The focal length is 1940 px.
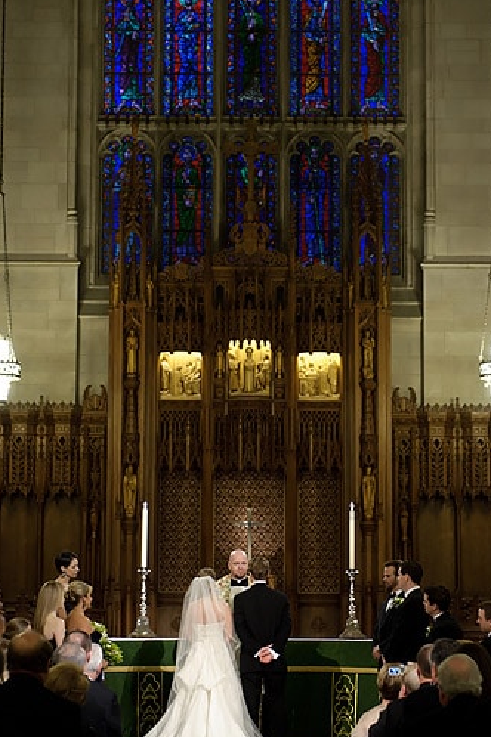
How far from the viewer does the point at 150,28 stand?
90.4 ft

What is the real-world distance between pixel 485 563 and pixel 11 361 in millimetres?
6702

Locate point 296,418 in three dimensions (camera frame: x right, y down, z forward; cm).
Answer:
(65, 64, 2460)

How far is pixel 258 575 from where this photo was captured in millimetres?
17341

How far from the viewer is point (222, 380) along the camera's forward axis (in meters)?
24.5

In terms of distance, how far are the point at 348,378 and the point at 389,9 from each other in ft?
20.1

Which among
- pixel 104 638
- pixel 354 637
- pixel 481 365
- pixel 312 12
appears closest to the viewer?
pixel 104 638

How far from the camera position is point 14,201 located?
2661 centimetres

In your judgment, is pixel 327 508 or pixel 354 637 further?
pixel 327 508

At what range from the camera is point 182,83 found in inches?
1083

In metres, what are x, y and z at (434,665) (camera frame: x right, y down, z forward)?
(0.87, 1.38, 9.00)

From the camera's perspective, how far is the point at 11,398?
2587 centimetres

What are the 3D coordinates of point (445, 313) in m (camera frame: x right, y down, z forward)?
(2.72, -0.74, 26.26)

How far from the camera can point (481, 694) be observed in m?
8.05

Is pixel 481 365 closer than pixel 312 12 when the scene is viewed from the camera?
Yes

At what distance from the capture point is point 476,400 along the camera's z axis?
25.9m

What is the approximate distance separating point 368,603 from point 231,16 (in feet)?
29.2

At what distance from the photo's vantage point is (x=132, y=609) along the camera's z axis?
24.1 meters

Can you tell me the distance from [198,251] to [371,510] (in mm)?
4842

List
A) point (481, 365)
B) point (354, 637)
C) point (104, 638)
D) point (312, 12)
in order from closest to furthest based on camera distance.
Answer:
point (104, 638) < point (354, 637) < point (481, 365) < point (312, 12)

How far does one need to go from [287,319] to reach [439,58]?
489 cm

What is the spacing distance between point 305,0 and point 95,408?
6980 millimetres
